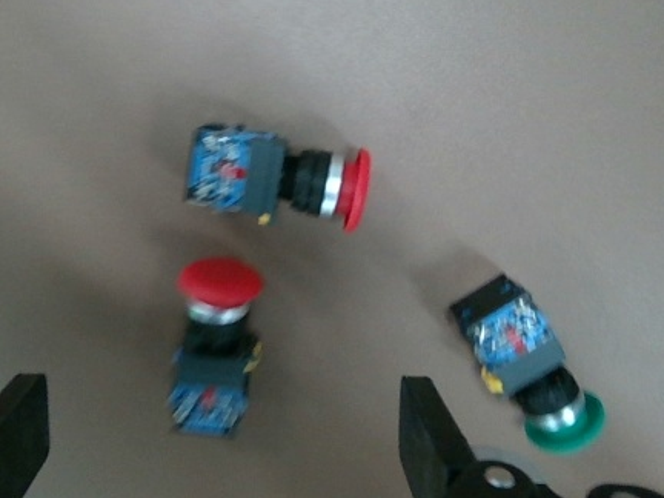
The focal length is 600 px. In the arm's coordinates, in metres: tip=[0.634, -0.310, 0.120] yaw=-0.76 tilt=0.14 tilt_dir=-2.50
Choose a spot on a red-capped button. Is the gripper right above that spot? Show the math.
Red-capped button: pixel (219, 280)
Where the gripper would land: (247, 231)
Gap right in the picture: about -0.013 m
Gap up in the picture: about -0.017 m
Picture right, in the arm's axes = (cos(yaw), sin(yaw)) = (cos(-0.76), sin(-0.76)) = (0.725, -0.689)
Picture up, in the arm's axes = (-sin(yaw), cos(yaw)) = (0.689, 0.725)
Move = gap right * picture right + gap up * picture up = -0.013 * (0.725, -0.689) + (-0.017) * (0.689, 0.725) = (-0.021, -0.003) m
Target = tip + move = (0.634, -0.310) + (-0.021, -0.003) = (0.613, -0.313) m
Length of the move = sqrt((-0.021)^2 + (-0.003)^2) = 0.021 m
Lined up (within 0.02 m)? 0.021 >= 0.02, so no
